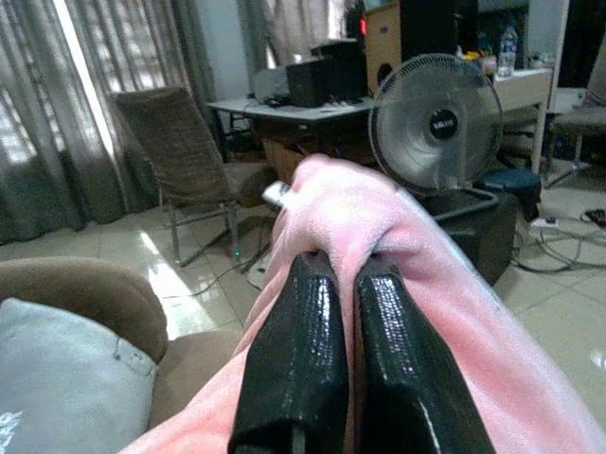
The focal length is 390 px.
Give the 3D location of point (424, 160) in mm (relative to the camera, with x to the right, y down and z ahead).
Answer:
(367, -206, 1199)

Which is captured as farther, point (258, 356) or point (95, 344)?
point (95, 344)

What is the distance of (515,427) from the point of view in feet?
0.304

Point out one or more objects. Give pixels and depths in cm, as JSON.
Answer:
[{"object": "fan", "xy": [435, 123], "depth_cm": 116.5}, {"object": "pink pillow", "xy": [418, 255], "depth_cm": 10.2}]

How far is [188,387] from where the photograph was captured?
26.14 inches

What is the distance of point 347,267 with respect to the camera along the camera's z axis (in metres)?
0.081

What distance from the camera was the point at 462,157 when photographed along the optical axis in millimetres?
1205

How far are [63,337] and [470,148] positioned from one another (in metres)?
1.156

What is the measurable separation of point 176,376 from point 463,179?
1.001m

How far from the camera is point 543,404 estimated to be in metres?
0.099

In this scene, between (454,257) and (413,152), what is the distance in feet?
3.743

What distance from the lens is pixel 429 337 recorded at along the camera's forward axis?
0.209ft

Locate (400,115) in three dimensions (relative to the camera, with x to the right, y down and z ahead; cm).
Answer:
(28.4, -33.6, 117.1)

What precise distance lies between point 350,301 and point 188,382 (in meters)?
0.684

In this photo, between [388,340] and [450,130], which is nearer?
[388,340]

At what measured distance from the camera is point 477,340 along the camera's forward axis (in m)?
0.101

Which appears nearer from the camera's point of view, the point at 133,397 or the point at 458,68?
the point at 133,397

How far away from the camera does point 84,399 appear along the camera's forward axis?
0.524 meters
